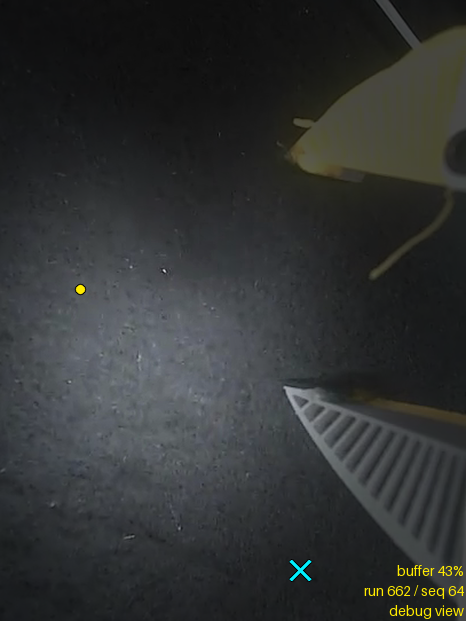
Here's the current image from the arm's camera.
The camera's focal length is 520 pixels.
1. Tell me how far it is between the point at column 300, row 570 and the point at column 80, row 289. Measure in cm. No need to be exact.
~13 cm
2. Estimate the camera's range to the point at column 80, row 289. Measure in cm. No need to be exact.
Maybe 16 cm.
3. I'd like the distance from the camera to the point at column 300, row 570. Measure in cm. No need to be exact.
The camera is 19 cm from the point at column 300, row 570.
